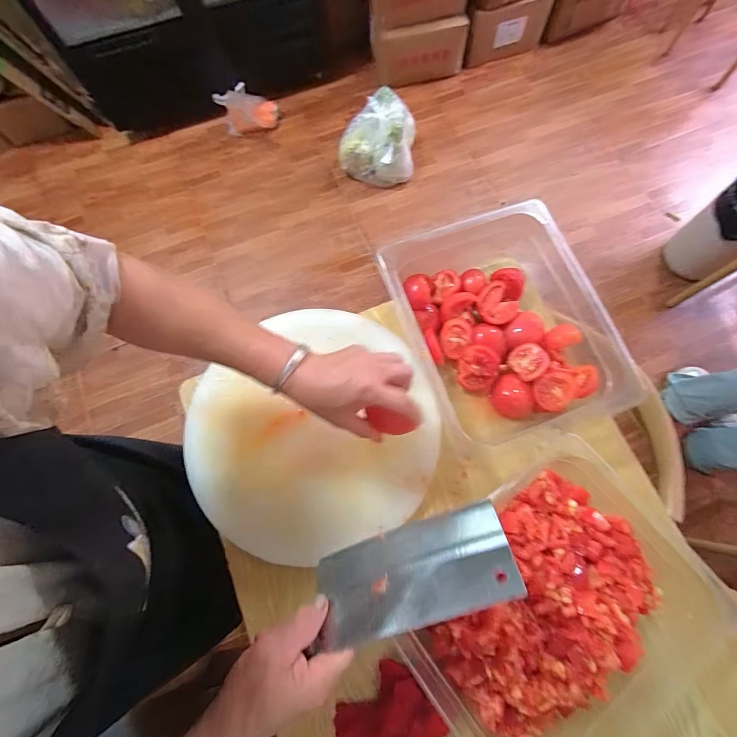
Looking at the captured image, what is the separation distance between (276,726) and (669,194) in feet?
6.92

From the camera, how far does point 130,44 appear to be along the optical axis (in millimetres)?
1347

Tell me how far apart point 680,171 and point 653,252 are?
1.576 ft

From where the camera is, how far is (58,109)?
4.822 feet

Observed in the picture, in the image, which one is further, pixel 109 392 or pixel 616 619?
pixel 109 392

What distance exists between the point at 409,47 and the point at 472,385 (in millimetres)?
1756

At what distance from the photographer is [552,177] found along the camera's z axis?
5.064 feet

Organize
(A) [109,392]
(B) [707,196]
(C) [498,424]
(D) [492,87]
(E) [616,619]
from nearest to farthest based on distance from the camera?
(E) [616,619]
(C) [498,424]
(A) [109,392]
(B) [707,196]
(D) [492,87]

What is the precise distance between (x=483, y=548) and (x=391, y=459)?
213mm

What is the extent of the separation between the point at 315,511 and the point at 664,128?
225.6cm

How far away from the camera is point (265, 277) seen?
1.47m

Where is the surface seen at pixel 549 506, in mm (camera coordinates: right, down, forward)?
(235, 181, 442)

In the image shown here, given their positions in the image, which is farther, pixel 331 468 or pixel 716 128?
pixel 716 128

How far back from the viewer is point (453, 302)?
0.54 metres

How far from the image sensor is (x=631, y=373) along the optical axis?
0.44 m

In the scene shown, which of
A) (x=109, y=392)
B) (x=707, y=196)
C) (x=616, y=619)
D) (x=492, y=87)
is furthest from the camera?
(x=492, y=87)

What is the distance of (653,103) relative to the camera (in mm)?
1671

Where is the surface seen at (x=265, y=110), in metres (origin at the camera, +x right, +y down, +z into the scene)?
(-0.438, -1.101, 1.584)

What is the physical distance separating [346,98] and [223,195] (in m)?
0.68

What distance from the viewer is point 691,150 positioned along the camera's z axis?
5.158 feet

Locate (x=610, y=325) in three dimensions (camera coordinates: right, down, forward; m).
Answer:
(0.328, -0.055, 0.467)

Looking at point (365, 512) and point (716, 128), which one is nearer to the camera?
point (365, 512)

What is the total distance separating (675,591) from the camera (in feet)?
1.39
